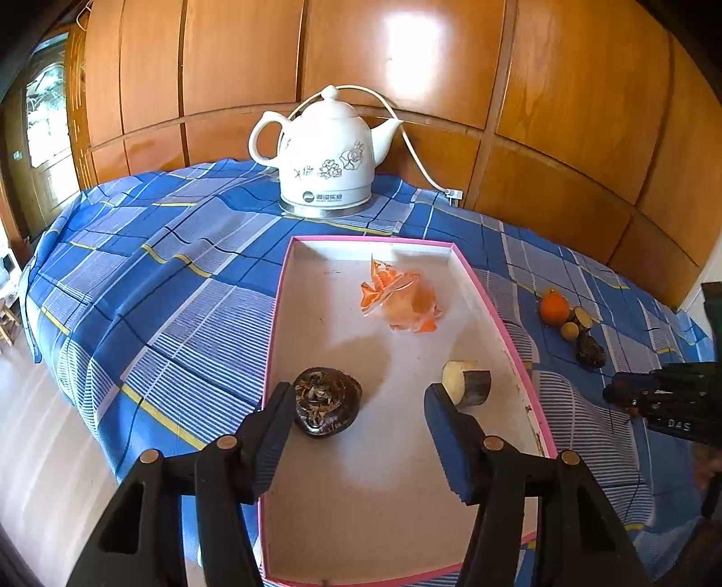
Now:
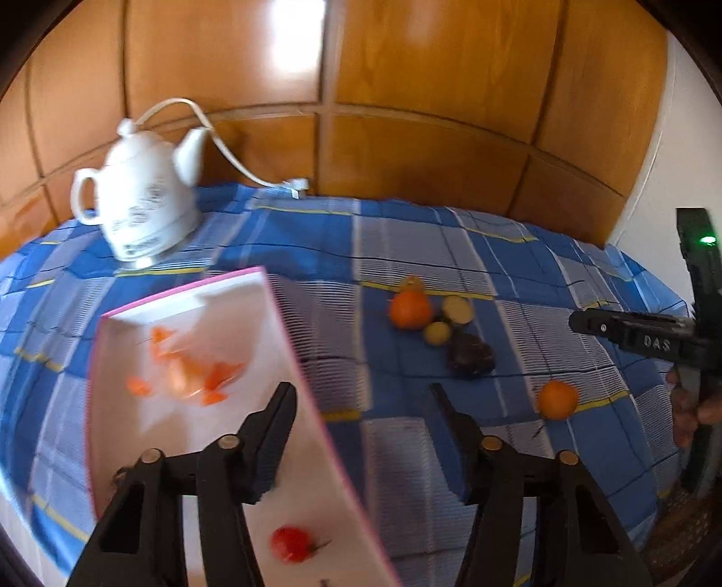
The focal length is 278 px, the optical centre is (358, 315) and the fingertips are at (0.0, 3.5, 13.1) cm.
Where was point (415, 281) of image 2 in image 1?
[555, 291]
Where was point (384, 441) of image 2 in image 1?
[549, 388]
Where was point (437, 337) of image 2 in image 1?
[570, 333]
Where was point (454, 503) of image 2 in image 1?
[593, 442]
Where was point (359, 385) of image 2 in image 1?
[531, 346]
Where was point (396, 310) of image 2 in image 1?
[545, 306]
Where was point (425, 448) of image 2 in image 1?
[572, 400]
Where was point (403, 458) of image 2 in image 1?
[560, 402]
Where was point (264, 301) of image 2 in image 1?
[450, 272]
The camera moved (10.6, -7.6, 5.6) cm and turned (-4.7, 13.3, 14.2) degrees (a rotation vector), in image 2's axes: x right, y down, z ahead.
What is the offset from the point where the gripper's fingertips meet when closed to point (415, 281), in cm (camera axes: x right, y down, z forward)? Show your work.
Match in image 1: (555, 291)
Lens distortion: too large to triangulate
Depth ≈ 28.5 cm
Right of the camera ≈ 6.0 cm
Down from the camera ≈ -3.5 cm
From the fingertips = (right, down, depth) − fingertips = (6.0, -3.5, 28.5) − (0.0, 3.5, 13.1) = (6.0, -7.0, 15.4) cm
Would the fingertips close on that exact spot? no
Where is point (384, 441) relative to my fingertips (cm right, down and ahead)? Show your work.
Match in image 1: (549, 388)
Lens distortion: noticeable, but triangulation still works here
Without the rotation = (549, 388) rotated by (4.7, -13.3, -14.2) degrees = (472, 322)
Disparity in y = 322 − 441 = -119 px
Pixels from centre = 322 − 315 = 7 px
Depth = (focal length × move down − pixels from centre × move ahead) ÷ disparity = (278 × (-7.6) − 7 × 5.6) ÷ (-119) = (-2112.8 − 39.2) ÷ (-119) = -2152 ÷ (-119) = 18.1 cm
Right of the camera ≈ 1.8 cm
Down from the camera ≈ 8.9 cm
From the fingertips = (right, down, depth) − fingertips = (1.8, 8.9, 18.1) − (0.0, 3.5, 13.1) = (1.8, 5.4, 5.0) cm
Would the fingertips close on that exact spot? no
